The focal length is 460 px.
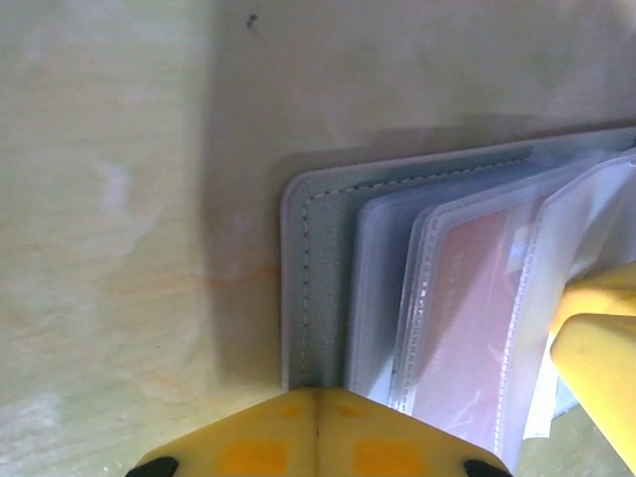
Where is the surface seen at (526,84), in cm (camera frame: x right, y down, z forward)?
(4.3, -3.2, 9.4)

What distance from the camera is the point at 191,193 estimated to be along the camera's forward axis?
0.066 meters

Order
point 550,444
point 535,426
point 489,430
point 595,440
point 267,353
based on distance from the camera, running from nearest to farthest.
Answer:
point 267,353 < point 489,430 < point 535,426 < point 550,444 < point 595,440

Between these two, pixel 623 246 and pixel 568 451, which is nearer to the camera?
pixel 623 246

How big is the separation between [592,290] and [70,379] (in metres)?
0.124

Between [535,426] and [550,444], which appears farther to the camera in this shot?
[550,444]

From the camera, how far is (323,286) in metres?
0.084

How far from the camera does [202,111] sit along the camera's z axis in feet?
0.205

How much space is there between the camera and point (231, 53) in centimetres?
6.1

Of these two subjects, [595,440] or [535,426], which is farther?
[595,440]

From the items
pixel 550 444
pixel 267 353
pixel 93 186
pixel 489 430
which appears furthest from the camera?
pixel 550 444

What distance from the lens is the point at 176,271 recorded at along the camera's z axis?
7.0 centimetres

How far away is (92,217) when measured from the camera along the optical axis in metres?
0.060

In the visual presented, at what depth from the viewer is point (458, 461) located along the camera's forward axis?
6.4 centimetres

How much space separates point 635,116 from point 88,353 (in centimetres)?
13.9

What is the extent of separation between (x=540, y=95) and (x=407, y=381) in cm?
6.8

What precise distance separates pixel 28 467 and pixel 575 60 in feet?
0.422

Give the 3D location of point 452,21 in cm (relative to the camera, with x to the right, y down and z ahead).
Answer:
(2.3, -3.7, 7.8)

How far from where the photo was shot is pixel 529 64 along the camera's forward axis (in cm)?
9.3

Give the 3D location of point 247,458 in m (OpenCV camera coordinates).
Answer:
(-0.010, 0.032, 0.065)

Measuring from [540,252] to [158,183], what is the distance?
0.295ft

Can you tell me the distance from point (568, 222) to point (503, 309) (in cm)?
2.8

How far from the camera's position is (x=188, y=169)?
64 millimetres
